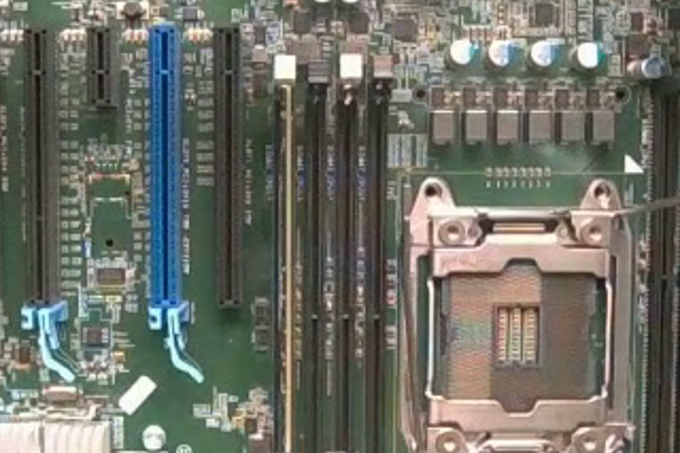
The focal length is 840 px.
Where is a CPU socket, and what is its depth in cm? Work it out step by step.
Position in the image: (517, 294)
Endpoints: (402, 332), (632, 335)
Size in pixels = sqrt((632 - 402)^2 + (335 - 332)^2) = 230 px
Physical size ≈ 7.8 cm
Distance from the camera = focal length * physical size / size in pixels = 840 * 7.8 / 230 = 28.5 cm
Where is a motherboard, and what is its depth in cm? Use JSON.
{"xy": [304, 166], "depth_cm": 27.5}
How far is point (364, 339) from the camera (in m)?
0.277
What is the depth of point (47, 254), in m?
0.271
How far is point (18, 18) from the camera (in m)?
0.276
